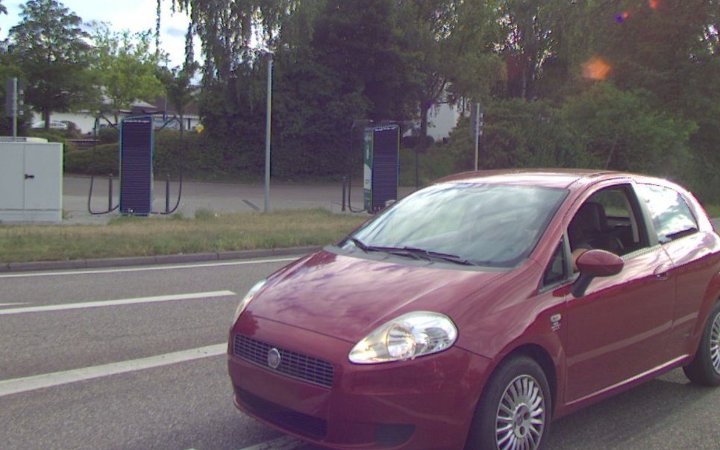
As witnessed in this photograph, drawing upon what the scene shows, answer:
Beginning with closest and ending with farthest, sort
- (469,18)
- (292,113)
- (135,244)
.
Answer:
(135,244) < (292,113) < (469,18)

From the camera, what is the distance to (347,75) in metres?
36.8

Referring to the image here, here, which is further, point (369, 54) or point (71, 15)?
point (71, 15)

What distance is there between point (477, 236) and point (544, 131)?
67.3ft

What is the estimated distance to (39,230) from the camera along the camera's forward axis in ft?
42.0

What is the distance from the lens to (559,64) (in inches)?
2174

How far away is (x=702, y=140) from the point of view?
3265 centimetres

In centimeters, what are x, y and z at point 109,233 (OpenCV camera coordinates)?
(-448, 15, 1292)

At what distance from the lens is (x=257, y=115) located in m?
34.8

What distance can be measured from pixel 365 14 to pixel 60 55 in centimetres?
2063

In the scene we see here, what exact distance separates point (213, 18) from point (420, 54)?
1033cm

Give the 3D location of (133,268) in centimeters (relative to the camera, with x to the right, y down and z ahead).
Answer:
(-312, 57, 1002)

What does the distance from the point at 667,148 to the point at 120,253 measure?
2417 cm

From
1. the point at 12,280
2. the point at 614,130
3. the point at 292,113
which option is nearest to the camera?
the point at 12,280

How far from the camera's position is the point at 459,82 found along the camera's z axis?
147 feet

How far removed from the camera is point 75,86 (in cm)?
4570

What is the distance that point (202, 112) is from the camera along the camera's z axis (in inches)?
1376

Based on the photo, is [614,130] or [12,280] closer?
[12,280]

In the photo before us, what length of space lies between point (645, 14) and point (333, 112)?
14431 mm

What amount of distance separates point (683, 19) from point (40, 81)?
3539 centimetres

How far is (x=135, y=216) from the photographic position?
50.3 feet

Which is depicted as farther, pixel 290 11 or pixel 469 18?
pixel 469 18

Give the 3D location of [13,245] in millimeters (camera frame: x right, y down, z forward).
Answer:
(-5276, 319, 10864)
